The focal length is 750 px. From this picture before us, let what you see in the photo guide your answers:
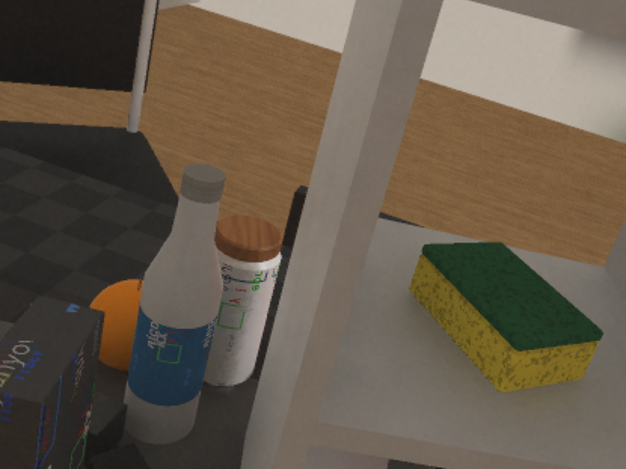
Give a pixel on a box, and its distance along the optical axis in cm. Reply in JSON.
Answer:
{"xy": [27, 432], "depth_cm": 39.2}

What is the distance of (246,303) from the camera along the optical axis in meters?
0.655

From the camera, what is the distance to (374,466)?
0.637 metres

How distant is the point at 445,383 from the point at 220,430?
1.015 ft

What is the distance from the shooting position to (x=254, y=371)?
733mm

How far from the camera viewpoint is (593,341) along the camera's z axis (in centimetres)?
41.4

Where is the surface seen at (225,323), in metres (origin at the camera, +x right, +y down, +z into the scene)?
(-0.075, 0.076, 0.663)

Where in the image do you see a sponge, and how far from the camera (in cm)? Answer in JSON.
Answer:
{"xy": [504, 315], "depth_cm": 40.4}

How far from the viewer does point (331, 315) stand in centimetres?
32.4

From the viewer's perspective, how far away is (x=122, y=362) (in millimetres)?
663

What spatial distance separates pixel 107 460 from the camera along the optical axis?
557 millimetres

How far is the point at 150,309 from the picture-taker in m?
0.574

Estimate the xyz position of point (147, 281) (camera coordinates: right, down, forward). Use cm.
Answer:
(-12.3, 3.4, 57.4)
